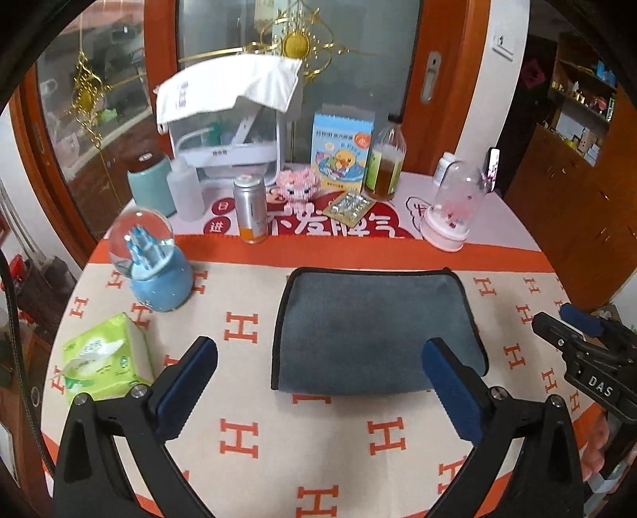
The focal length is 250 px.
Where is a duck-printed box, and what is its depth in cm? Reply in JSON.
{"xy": [342, 155], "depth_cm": 48.2}
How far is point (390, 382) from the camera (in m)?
0.26
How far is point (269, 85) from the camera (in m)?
0.34
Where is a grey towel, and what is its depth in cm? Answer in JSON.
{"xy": [376, 331], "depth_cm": 31.5}
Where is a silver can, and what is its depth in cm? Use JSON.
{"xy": [250, 209], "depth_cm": 37.0}
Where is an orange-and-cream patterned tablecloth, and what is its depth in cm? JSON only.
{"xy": [239, 438], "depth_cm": 22.4}
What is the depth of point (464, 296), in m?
0.34
